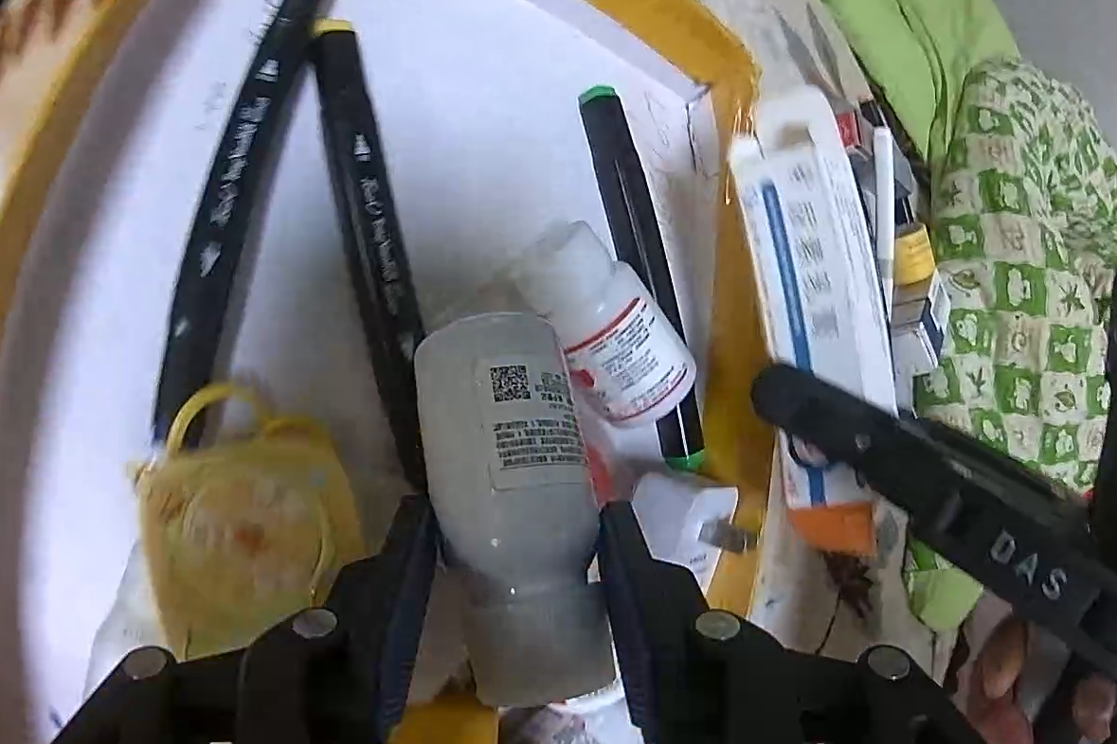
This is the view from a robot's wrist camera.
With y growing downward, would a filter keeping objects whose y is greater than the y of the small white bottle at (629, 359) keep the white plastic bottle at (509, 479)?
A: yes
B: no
A
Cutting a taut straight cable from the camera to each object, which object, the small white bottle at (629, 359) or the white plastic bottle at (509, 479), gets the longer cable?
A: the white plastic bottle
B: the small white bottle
B
